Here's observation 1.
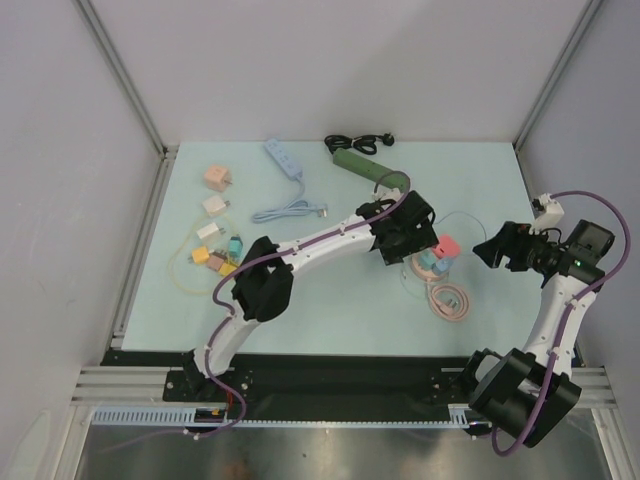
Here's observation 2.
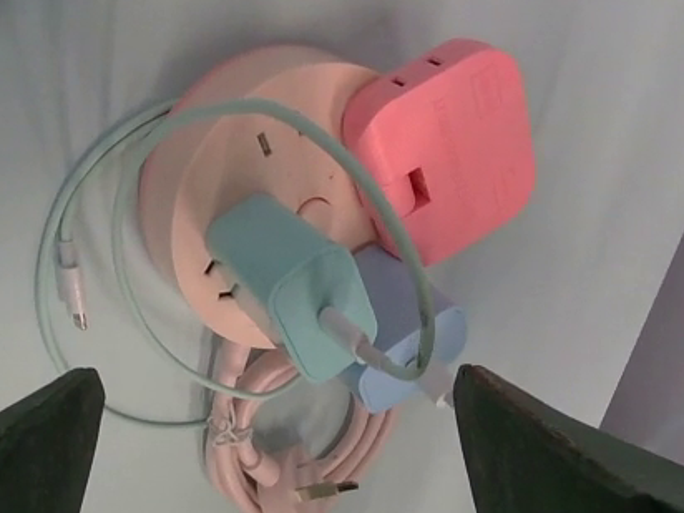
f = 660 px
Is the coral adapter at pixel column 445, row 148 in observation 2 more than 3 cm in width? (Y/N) Y
